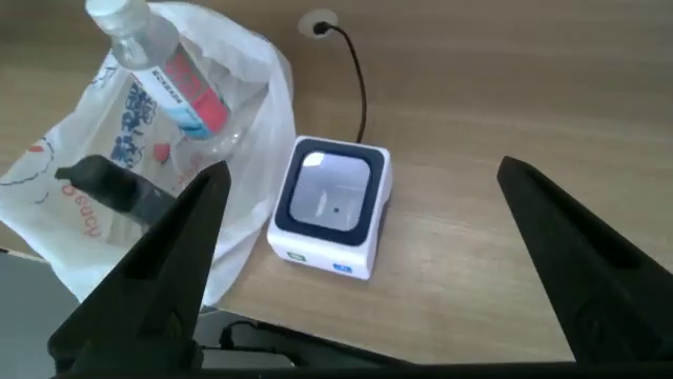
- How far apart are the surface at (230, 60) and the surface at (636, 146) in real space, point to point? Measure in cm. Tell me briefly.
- Around 47.7 cm.
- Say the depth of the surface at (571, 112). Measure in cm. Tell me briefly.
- Maybe 39.2 cm.
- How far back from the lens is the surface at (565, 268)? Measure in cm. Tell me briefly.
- Somewhere near 8.8 cm.
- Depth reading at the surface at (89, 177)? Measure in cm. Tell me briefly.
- Approximately 26.6 cm.
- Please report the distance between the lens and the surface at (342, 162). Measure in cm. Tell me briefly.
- Around 31.9 cm.
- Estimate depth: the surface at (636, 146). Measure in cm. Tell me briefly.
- It's about 36.1 cm away.
